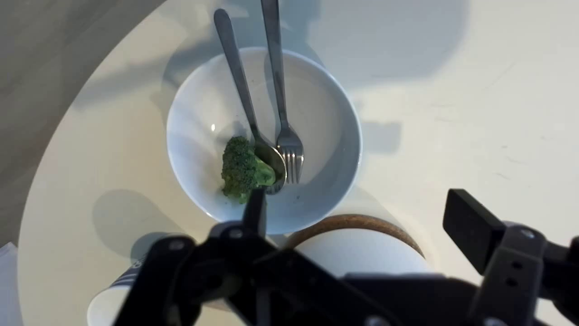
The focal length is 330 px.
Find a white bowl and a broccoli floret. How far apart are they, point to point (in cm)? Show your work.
White bowl: at (208, 119), depth ≈ 32.7 cm
Broccoli floret: at (248, 174), depth ≈ 33.1 cm
Difference across the image ≈ 6.7 cm
Depth difference = 33.1 - 32.7 = 0.4 cm
Straight-line distance = sqrt(difference across the image^2 + depth difference^2) = sqrt(6.7^2 + 0.4^2) = 6.7 cm
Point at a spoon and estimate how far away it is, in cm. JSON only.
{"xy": [266, 152], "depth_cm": 33.9}
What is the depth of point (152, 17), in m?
0.314
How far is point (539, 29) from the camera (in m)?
0.299
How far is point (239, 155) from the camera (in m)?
0.330
